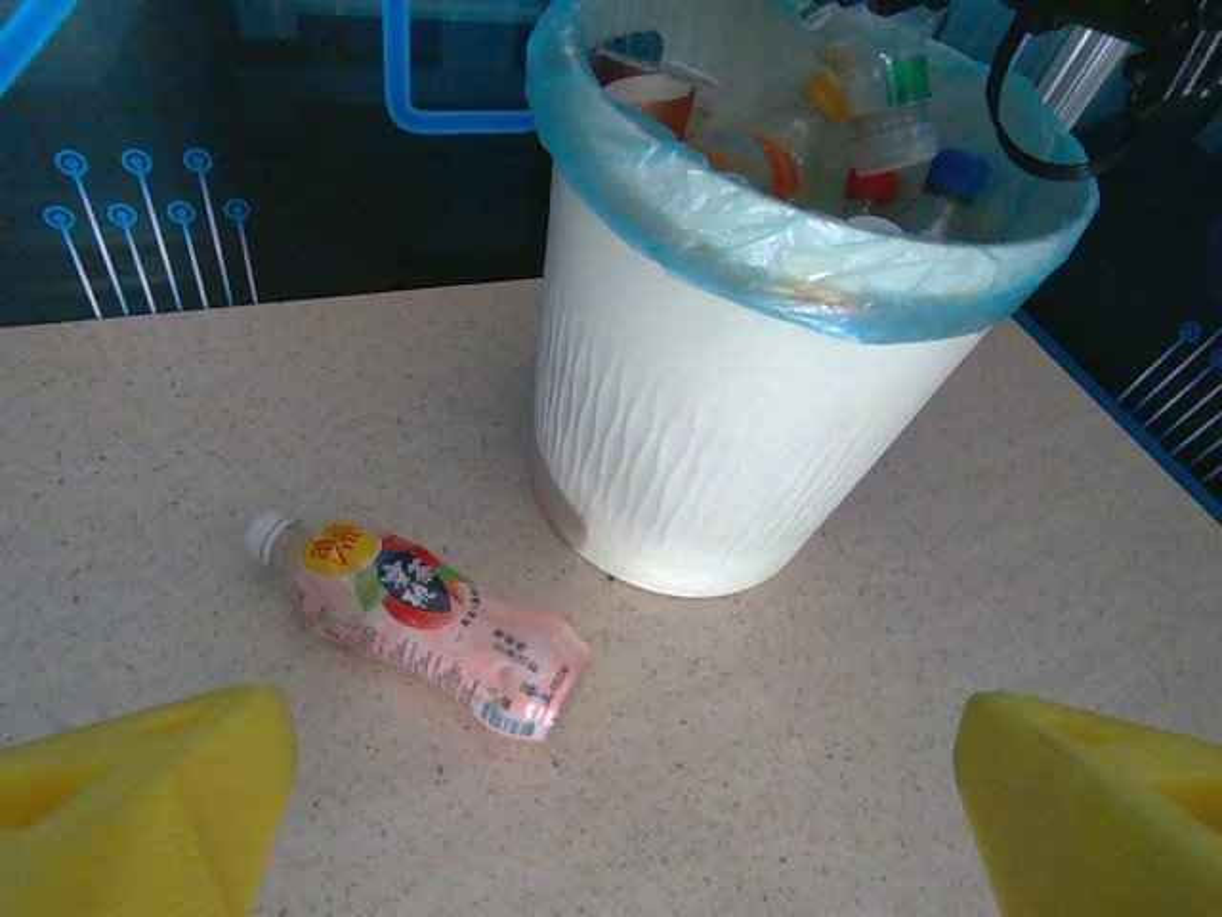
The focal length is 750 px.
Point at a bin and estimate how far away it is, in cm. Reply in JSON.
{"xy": [739, 344], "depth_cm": 31.5}
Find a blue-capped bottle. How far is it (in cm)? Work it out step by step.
Pixel: (957, 176)
Edges: (923, 187), (975, 202)
Span in pixels = sqrt((975 - 923)^2 + (202 - 187)^2) = 54 px
True span ≈ 2.7 cm
Depth = focal length * true span / span in pixels = 750 * 2.7 / 54 = 37.5 cm
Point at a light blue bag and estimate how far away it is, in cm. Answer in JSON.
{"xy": [795, 266], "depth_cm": 28.0}
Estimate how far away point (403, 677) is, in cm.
43.4
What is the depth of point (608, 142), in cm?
29.4
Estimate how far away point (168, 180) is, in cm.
51.0
